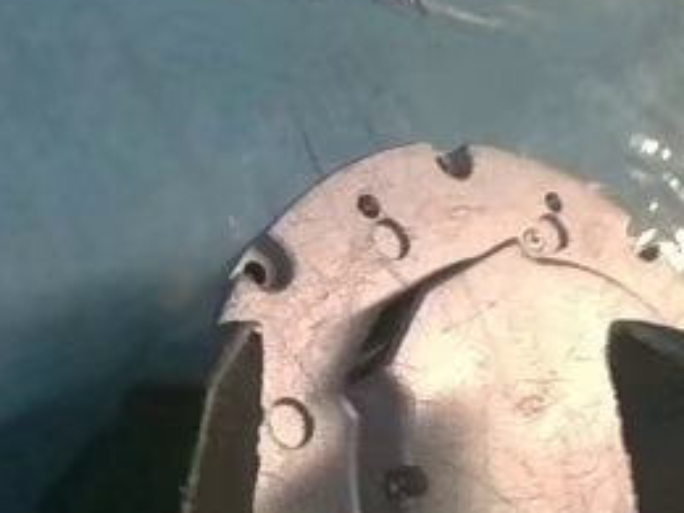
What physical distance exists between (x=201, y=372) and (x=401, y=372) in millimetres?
32

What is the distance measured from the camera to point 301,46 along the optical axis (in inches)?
8.37

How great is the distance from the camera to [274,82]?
0.649ft

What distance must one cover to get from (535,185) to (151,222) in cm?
5.8

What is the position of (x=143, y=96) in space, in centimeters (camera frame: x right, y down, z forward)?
(-3.2, -2.6, 16.6)

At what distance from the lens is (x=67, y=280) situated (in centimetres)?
13.6

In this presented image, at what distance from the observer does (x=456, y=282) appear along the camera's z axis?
0.444ft

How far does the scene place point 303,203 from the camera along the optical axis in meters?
0.136

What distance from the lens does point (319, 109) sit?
207 mm

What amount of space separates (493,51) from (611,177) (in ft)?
0.196

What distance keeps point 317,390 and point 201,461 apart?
44mm

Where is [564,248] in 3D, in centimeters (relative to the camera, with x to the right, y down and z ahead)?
(3.3, -0.1, 15.3)

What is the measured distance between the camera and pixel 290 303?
0.126 meters

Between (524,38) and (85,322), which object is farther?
(524,38)

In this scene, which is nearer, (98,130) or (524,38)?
(98,130)

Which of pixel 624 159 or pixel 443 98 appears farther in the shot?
pixel 624 159

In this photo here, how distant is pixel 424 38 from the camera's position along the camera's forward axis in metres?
0.259

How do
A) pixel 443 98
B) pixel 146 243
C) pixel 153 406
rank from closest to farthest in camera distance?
pixel 153 406 < pixel 146 243 < pixel 443 98

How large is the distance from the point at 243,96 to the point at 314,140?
0.060 ft

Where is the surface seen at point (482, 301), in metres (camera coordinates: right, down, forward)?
(0.018, 0.006, 0.136)

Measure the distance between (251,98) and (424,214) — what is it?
0.057 metres

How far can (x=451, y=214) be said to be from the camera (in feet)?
0.483

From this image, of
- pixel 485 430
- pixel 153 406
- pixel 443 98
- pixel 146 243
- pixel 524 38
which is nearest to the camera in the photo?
pixel 153 406
